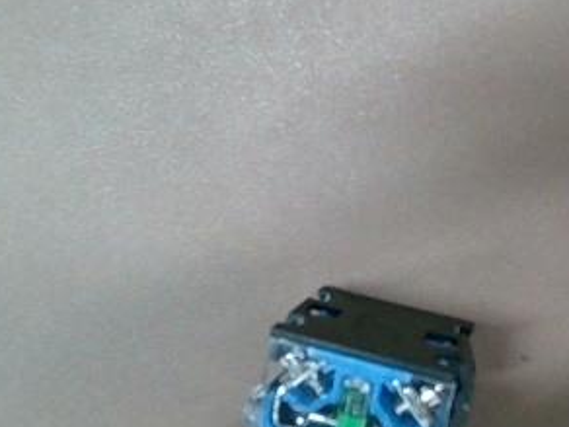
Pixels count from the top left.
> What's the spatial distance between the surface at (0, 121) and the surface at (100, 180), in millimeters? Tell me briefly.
About 25 mm.
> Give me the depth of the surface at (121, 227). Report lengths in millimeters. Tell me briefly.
169 mm from the camera.
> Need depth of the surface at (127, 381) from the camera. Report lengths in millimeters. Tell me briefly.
Maybe 177 mm.
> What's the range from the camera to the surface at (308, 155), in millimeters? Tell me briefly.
Close to 152 mm.
